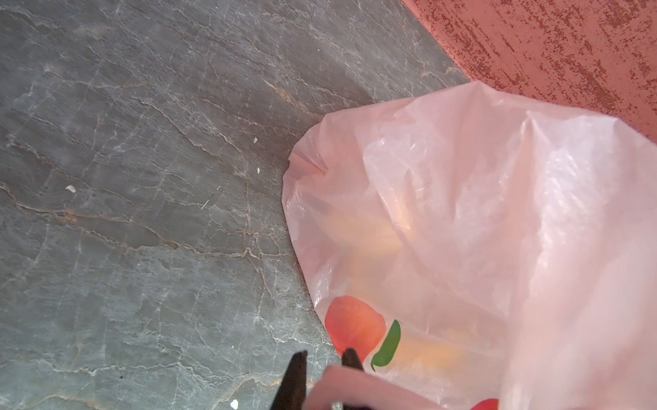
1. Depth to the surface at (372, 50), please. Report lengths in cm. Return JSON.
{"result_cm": 39.7}
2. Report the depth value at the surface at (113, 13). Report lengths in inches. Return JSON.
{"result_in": 9.3}
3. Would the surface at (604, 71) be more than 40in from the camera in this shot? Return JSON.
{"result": false}
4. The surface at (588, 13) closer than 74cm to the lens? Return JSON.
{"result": true}
